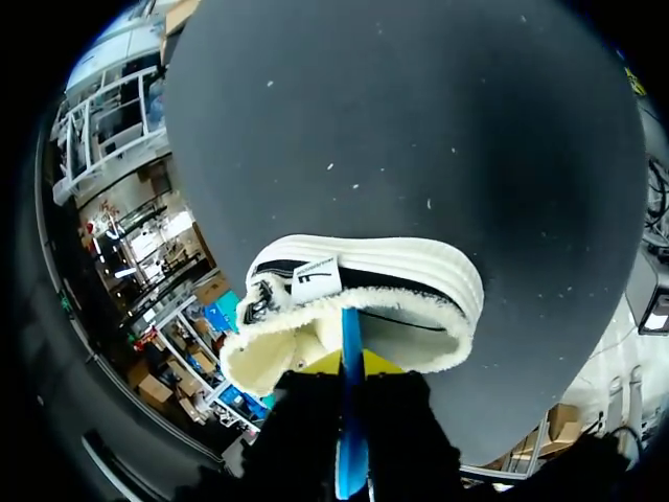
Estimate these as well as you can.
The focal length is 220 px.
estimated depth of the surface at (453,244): 12.3 centimetres
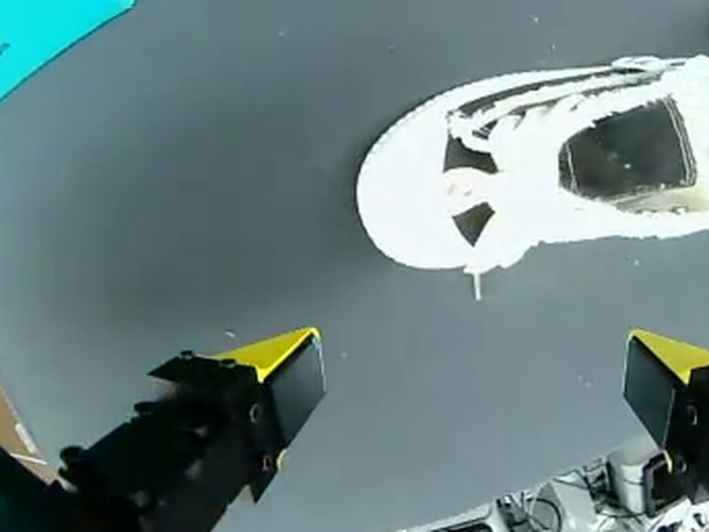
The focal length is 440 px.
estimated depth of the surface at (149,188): 27.9 centimetres
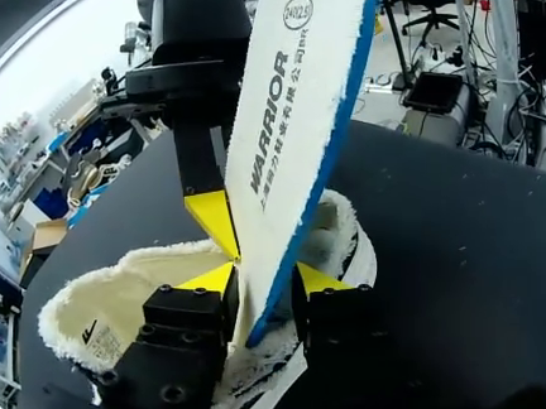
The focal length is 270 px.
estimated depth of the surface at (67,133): 300.5 centimetres
